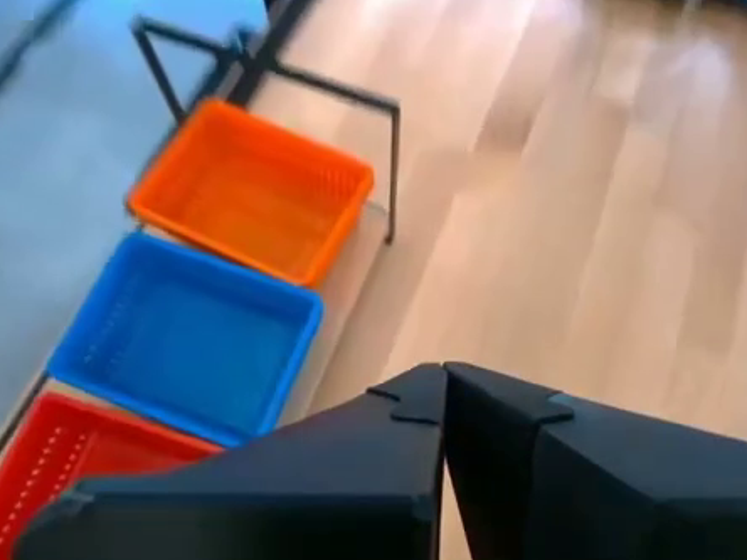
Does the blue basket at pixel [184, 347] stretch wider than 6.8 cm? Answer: Yes.
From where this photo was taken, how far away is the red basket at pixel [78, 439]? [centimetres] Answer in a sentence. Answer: From where the picture was taken, the red basket at pixel [78, 439] is about 36.4 cm away.
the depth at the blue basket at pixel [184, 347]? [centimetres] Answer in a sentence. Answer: The distance from the camera to the blue basket at pixel [184, 347] is 41.6 cm.
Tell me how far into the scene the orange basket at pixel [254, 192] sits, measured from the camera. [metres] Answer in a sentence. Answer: The z-distance from the camera to the orange basket at pixel [254, 192] is 0.461 m.
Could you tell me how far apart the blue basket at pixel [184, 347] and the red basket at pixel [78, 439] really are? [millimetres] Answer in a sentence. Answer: A string stretched from the blue basket at pixel [184, 347] to the red basket at pixel [78, 439] would measure 94 mm.
